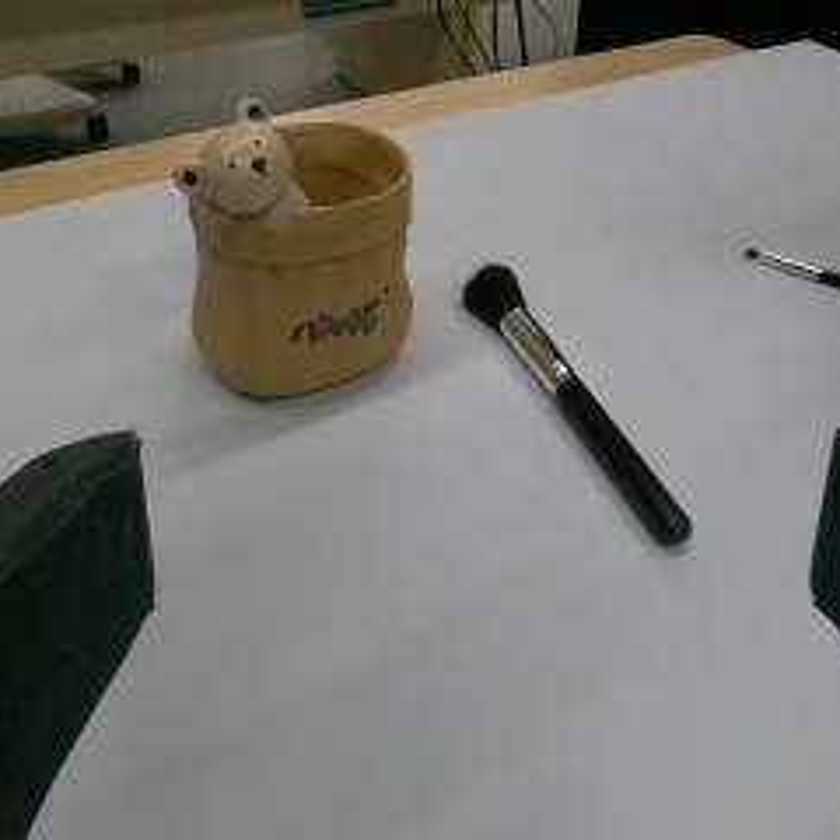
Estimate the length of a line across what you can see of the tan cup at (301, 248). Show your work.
Actual size: about 10.1 cm
Edges: (301, 124), (301, 393)
Size in pixels = 393 - 124 = 269 px
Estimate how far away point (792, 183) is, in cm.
43.6
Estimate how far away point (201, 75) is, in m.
2.081
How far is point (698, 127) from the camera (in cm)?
48.7
